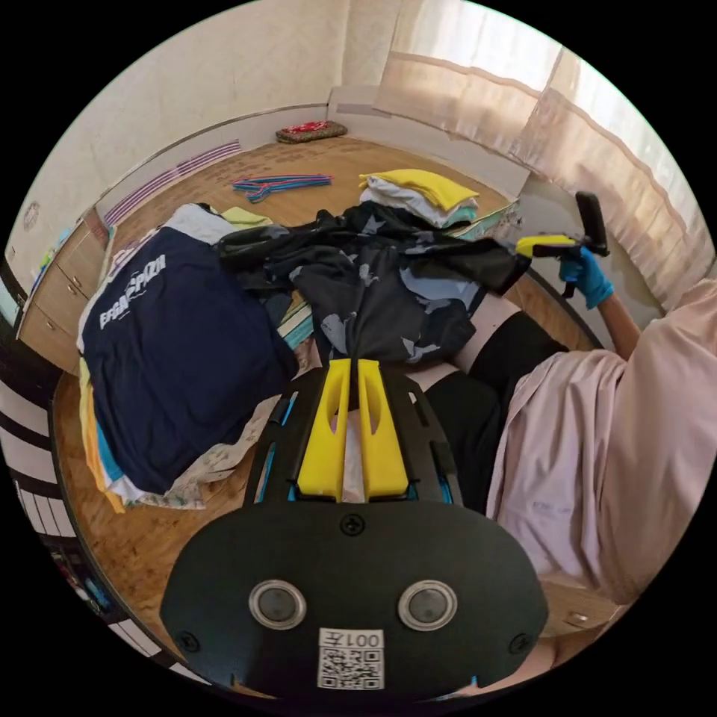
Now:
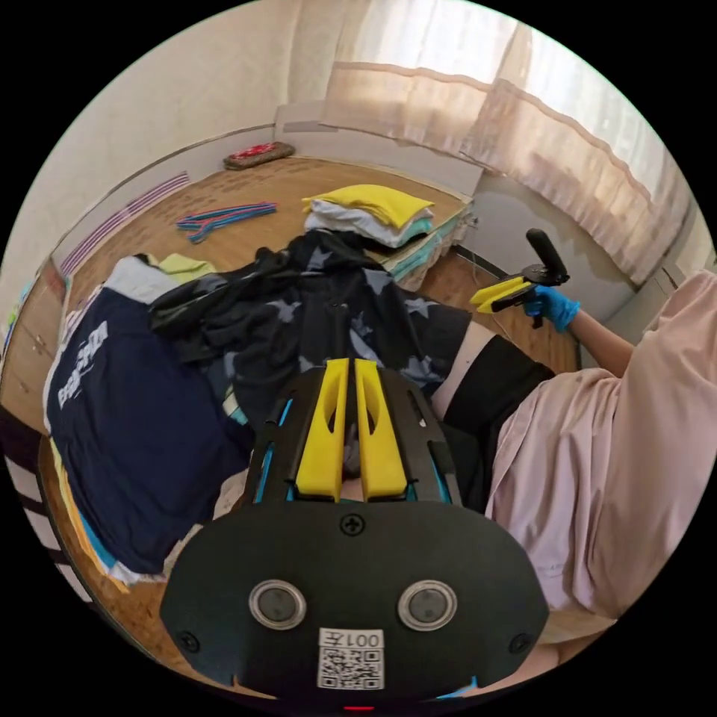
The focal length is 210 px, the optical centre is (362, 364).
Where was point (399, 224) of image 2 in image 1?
[446, 207]
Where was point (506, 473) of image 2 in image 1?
[520, 411]
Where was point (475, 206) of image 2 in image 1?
[519, 206]
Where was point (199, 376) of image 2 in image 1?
[257, 304]
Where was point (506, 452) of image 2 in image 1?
[521, 395]
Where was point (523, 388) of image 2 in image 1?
[540, 355]
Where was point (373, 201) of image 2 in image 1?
[425, 184]
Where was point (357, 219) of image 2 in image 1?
[409, 198]
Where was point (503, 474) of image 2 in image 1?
[516, 410]
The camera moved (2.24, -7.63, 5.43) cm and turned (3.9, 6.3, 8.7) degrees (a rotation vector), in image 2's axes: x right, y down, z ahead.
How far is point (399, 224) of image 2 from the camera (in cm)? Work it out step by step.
Same point in image 1: (446, 207)
Lens distortion: too large to triangulate
Depth ≈ 43.7 cm
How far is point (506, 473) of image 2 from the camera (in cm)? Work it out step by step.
Same point in image 1: (520, 411)
Lens distortion: too large to triangulate
Depth ≈ 18.9 cm
